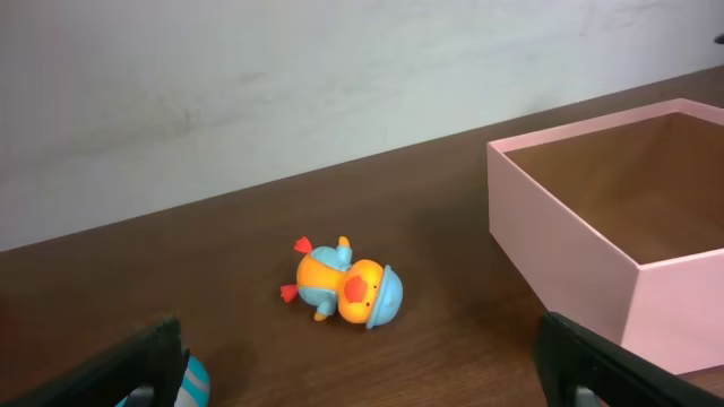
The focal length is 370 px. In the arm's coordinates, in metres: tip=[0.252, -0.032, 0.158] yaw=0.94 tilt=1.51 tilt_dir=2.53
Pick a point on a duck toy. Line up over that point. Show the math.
Duck toy: at (355, 288)
Going straight down, the gripper lands: below the picture
Offset right in the picture ≈ -0.031 m
Offset up in the picture ≈ 0.154 m
Picture right, in the arm's axes = (cos(yaw), sin(yaw)) = (cos(0.94), sin(0.94)) = (0.590, 0.808)
Picture up, in the arm's axes = (-sin(yaw), cos(yaw)) = (-0.808, 0.590)
Move = offset right × picture right + offset up × picture up = -0.031 × (0.590, 0.808) + 0.154 × (-0.808, 0.590) = (-0.143, 0.066) m
New position = tip + move = (0.252, -0.032) + (-0.143, 0.066) = (0.109, 0.034) m
Length of the move = √((-0.143)² + 0.066²) = 0.157 m
Lined up to begin with (within 0.02 m)? 0.157 ≥ 0.02, so no
